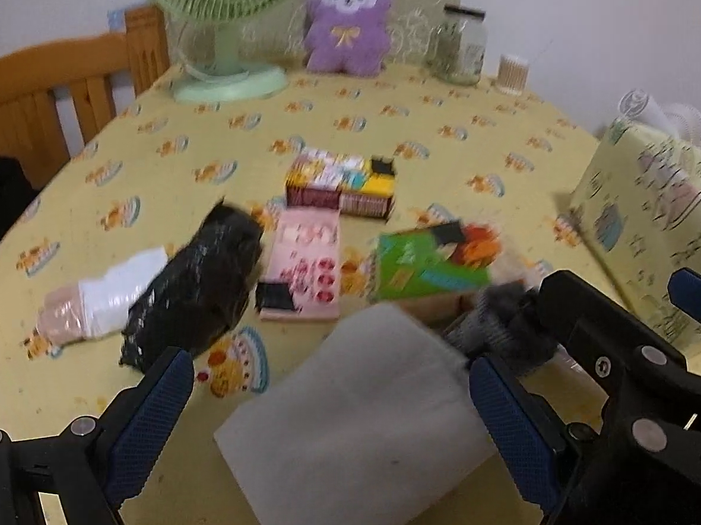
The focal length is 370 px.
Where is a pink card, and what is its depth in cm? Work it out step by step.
Location: (300, 286)
Opposite edges: (268, 262), (339, 264)
Span in pixels = √((339 - 268)² + (264 - 262)²) = 71 px
Actual span ≈ 3.9 cm
Depth = focal length × actual span / span in pixels = 370 × 3.9 / 71 = 20.3 cm
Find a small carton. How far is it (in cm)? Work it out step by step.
Location: (346, 184)
Opposite edges: (287, 176), (394, 189)
Span in pixels = √((394 - 287)² + (189 - 176)²) = 108 px
Actual span ≈ 7.2 cm
Depth = focal length × actual span / span in pixels = 370 × 7.2 / 108 = 24.7 cm
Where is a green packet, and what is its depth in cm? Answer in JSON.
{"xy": [451, 256], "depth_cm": 17.4}
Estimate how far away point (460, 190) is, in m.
0.29
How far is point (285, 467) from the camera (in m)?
0.10
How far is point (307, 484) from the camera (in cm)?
9.7
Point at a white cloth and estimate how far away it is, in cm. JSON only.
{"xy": [373, 428], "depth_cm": 10.6}
